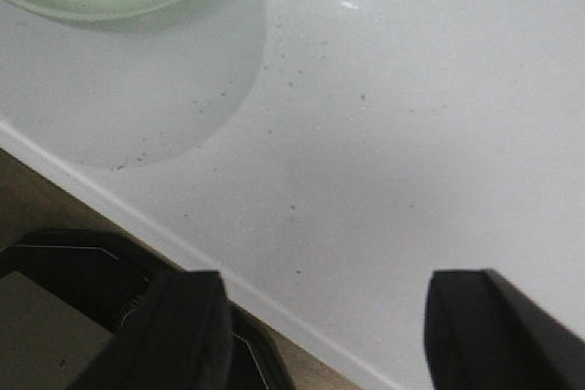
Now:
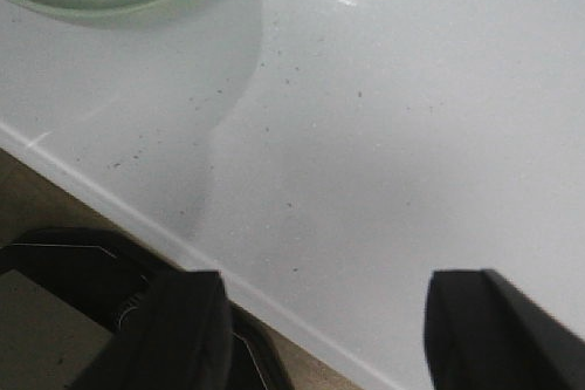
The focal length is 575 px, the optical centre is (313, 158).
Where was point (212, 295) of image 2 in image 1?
on the gripper
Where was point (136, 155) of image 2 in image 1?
[139, 157]
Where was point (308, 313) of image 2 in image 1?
[310, 315]
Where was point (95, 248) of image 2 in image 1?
[97, 250]
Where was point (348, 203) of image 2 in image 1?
[350, 205]
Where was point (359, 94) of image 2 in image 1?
[362, 96]
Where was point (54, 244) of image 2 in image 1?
[56, 245]
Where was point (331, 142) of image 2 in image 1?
[334, 144]
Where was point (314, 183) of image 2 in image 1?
[316, 185]
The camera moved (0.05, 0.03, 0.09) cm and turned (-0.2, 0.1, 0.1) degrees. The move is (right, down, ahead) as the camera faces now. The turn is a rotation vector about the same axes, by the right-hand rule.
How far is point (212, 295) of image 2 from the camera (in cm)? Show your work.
Same point in image 1: it moves with the camera, so can't triangulate
Depth by eye ≈ 10.0 cm
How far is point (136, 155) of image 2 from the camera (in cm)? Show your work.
Same point in image 1: (139, 157)
Lens distortion: small
Without the rotation = (139, 157) rotated by (0.2, -0.1, -0.1) degrees = (138, 155)
Shift in x = 138 - 136 = 2 px, too small to triangulate
Depth by eye ≈ 27.1 cm
